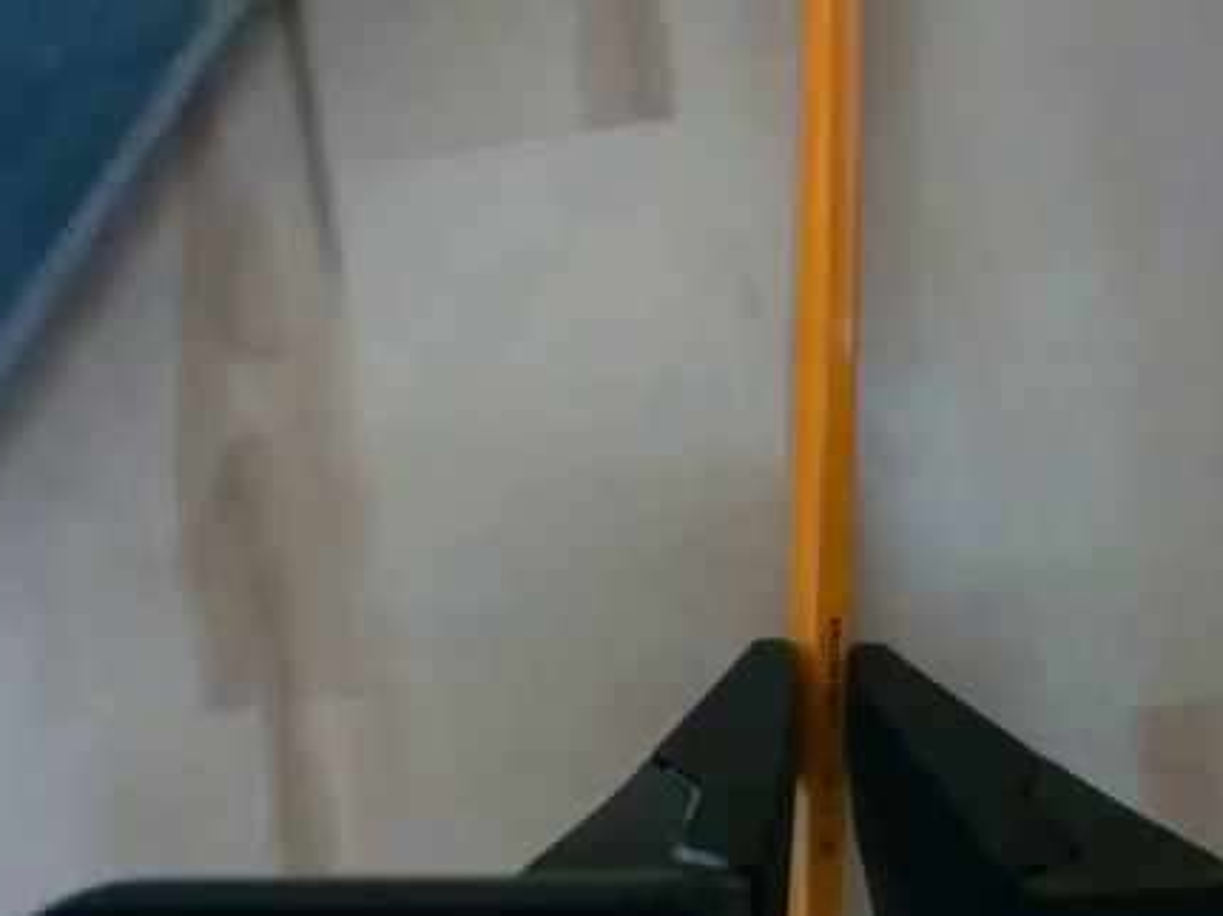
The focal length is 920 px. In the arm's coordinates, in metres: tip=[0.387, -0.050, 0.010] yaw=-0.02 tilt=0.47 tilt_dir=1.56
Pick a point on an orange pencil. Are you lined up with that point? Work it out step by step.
Orange pencil: at (820, 339)
Going straight down, the gripper lands at: (820, 682)
Error right in the image ≈ 0.000 m
Error up in the image ≈ 0.041 m
Image right, in the arm's axes = (cos(yaw), sin(yaw)) = (cos(-0.02), sin(-0.02)) = (1.000, -0.020)
Image up, in the arm's axes = (-sin(yaw), cos(yaw)) = (0.020, 1.000)
Move = error right · image right + error up · image up = 0.000 · (1.000, -0.020) + 0.041 · (0.020, 1.000) = (0.001, 0.041) m
Target = tip + move = (0.387, -0.050) + (0.001, 0.041) = (0.388, -0.009) m
Length of the move = √(0.001² + 0.041²) = 0.041 m
Lined up (within 0.02 m)? 0.041 ≥ 0.02, so no
